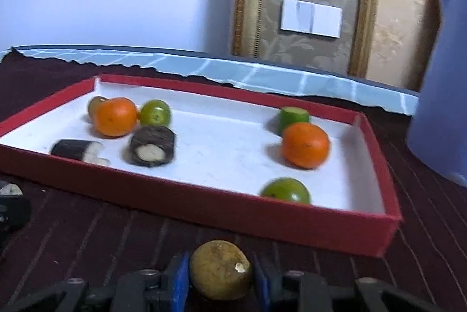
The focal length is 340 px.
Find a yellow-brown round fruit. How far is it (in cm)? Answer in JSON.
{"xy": [221, 270], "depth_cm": 12.8}
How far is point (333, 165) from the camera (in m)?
0.29
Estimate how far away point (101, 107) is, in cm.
30.3
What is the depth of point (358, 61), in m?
0.89
